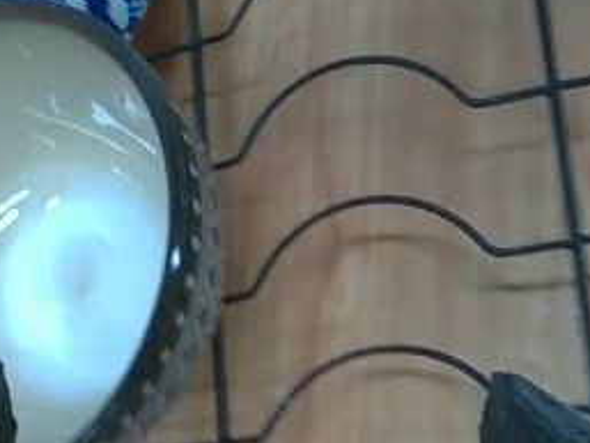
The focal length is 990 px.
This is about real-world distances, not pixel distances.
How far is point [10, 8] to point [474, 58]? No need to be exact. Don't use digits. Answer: Twelve centimetres
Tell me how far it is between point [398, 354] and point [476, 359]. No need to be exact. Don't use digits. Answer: Two centimetres
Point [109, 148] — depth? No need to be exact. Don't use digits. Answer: Twenty-four centimetres
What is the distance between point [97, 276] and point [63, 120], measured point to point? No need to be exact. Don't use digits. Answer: Four centimetres
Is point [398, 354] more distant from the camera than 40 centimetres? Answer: No
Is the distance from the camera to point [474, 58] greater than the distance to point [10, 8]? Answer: Yes
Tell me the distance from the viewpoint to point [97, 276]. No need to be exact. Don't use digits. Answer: Twenty-five centimetres
